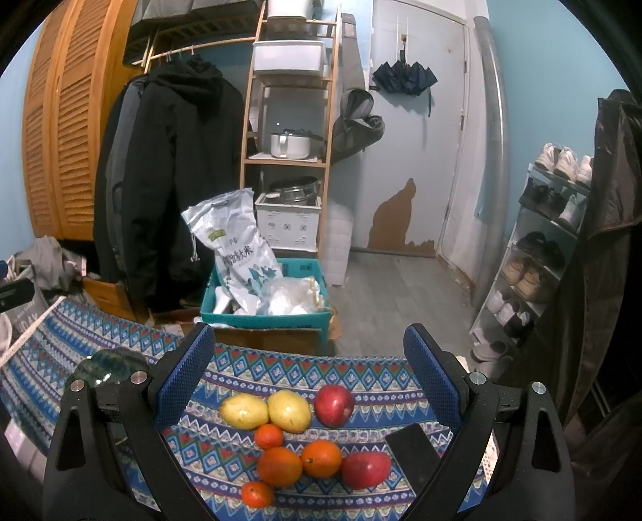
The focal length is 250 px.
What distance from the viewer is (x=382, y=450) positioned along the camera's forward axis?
311 millimetres

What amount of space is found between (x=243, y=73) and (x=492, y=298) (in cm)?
153.1

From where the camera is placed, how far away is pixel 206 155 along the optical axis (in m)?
0.691

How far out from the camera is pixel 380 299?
1.299 m

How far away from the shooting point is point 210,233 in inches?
24.06

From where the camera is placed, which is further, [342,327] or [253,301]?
[342,327]

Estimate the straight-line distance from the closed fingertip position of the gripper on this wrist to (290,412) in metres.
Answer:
0.282

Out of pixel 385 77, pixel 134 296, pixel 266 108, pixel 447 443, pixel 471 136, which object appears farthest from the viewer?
pixel 471 136

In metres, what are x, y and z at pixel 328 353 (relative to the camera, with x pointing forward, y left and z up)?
(0.955, -0.074, -0.382)

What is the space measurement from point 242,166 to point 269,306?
0.469 meters

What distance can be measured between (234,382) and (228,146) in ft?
2.427

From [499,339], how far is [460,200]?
40.67 inches

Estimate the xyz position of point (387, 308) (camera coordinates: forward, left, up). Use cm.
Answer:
(122.9, -40.1, -25.7)

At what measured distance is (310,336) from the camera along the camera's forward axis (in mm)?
663

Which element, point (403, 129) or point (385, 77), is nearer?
point (385, 77)

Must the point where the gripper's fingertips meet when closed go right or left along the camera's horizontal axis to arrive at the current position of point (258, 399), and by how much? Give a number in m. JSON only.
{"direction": "left", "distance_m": 0.085}

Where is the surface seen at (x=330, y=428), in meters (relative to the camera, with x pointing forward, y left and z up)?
(0.354, -0.035, -0.292)

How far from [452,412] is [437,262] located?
191.3 cm

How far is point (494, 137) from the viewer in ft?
3.287

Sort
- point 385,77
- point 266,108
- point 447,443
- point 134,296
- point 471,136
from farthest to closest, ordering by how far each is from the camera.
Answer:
point 471,136 → point 385,77 → point 266,108 → point 134,296 → point 447,443

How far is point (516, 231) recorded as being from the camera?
774 mm

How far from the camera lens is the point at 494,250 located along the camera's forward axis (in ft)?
3.647

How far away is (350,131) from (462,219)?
1.213 metres

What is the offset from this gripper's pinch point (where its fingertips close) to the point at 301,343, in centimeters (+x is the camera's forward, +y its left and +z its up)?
(54.2, 2.5, -20.0)

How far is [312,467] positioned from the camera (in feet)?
0.839

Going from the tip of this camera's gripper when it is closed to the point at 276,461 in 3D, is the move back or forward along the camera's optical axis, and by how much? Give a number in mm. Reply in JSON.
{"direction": "forward", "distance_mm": 123}

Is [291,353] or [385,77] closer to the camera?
[291,353]
